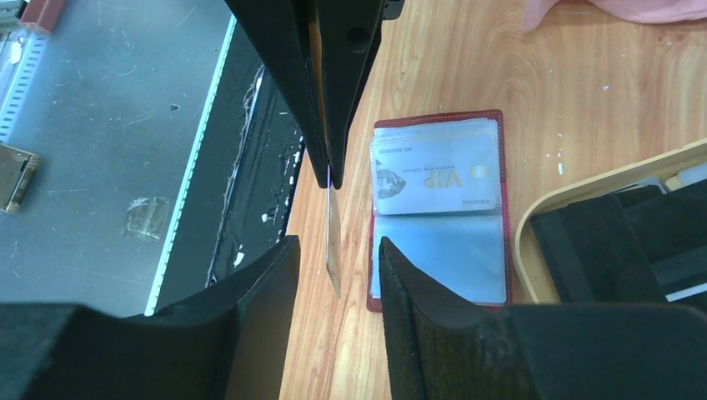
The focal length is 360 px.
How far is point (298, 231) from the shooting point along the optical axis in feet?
1.040

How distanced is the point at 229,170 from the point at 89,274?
19.8 centimetres

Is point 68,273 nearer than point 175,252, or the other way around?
point 175,252

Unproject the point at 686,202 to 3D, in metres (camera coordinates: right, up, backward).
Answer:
(0.204, -0.003, -0.215)

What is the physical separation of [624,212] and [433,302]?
0.693 feet

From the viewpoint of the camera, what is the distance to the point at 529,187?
10.38 inches

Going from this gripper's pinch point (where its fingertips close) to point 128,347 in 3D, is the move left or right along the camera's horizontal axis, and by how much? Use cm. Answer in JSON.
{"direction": "left", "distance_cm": 2.0}

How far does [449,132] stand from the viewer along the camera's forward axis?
266 millimetres

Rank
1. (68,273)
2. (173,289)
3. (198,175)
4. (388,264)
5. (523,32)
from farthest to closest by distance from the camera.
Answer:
(68,273), (198,175), (173,289), (523,32), (388,264)

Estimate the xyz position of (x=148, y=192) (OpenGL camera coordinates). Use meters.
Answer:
(-0.217, 0.006, -0.384)

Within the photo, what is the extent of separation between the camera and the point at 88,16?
0.508 m

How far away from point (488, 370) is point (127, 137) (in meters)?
0.477

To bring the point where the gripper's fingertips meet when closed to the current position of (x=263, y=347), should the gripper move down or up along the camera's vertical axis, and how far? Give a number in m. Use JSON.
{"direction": "down", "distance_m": 0.018}

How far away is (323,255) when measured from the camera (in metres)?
0.304

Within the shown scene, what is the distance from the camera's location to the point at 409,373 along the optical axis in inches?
2.64

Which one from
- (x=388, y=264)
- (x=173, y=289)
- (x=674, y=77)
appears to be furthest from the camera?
(x=173, y=289)

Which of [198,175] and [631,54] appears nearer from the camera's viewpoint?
[631,54]

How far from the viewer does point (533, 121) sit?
0.274 m

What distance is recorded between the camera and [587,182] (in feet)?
0.704

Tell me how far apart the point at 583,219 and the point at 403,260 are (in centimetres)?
17.8

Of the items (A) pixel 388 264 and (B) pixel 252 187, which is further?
(B) pixel 252 187

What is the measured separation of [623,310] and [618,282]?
23.2 cm

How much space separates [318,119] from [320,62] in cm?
2.5

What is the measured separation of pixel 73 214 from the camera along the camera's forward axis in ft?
1.361

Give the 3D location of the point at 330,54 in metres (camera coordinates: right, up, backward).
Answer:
(-0.006, 0.047, -0.117)

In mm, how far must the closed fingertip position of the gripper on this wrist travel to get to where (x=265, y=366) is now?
64

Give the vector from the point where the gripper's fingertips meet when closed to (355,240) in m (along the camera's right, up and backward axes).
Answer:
(0.010, -0.016, -0.148)
